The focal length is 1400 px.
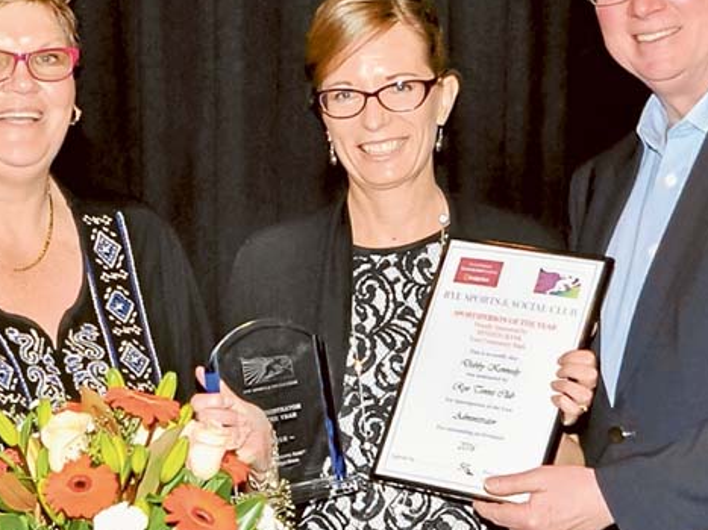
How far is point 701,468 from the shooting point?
85.1 inches

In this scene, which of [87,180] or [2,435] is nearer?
[2,435]

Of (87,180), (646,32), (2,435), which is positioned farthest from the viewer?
(87,180)

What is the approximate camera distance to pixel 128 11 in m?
3.52

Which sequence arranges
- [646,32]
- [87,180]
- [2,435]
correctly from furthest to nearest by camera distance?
[87,180]
[646,32]
[2,435]

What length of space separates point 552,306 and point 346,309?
444 mm

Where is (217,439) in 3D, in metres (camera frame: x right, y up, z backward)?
(-0.19, -0.25, -1.98)

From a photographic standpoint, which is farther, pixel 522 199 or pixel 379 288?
pixel 522 199

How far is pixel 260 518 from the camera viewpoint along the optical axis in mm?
2043

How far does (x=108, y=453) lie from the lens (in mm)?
1920

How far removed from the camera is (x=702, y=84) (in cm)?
242

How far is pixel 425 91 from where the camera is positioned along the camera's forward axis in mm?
2647

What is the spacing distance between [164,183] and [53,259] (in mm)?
1111

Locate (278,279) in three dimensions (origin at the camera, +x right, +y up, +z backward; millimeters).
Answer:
(-146, -28, -2696)

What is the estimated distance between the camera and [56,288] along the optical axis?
244 centimetres

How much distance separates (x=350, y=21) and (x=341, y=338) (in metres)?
0.59

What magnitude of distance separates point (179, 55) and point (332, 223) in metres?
1.01

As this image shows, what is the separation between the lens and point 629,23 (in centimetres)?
246

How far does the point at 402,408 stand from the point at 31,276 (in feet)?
2.25

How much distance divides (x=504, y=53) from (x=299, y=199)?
63 cm

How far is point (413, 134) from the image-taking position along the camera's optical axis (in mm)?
2625

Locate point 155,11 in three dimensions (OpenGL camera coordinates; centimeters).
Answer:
(-50, 64, -352)

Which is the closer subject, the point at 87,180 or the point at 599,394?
the point at 599,394
